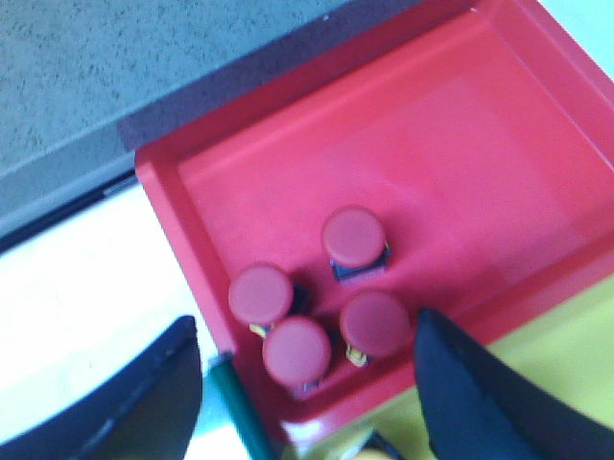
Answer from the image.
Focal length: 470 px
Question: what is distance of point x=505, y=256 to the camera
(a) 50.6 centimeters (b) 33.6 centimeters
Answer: b

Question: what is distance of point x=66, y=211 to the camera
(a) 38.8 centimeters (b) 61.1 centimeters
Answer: a

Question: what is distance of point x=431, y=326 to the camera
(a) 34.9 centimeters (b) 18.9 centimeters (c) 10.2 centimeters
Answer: c

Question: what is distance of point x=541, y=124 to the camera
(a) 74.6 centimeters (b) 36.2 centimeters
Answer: b

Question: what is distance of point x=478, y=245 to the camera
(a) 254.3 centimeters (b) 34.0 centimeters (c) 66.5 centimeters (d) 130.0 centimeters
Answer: b

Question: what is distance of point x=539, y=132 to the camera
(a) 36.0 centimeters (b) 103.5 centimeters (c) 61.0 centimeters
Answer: a

